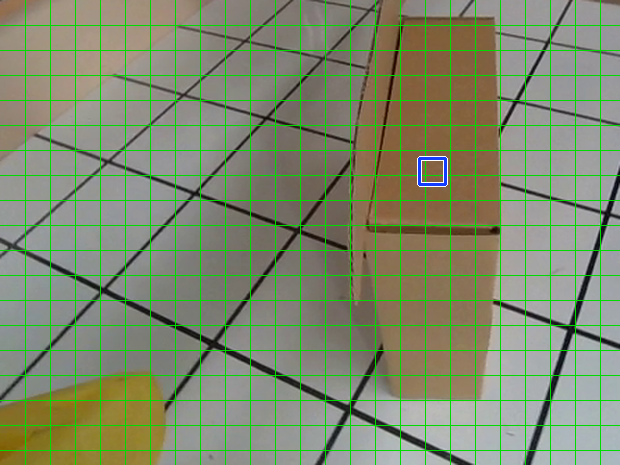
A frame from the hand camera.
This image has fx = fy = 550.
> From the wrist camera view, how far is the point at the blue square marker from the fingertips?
13.9 cm
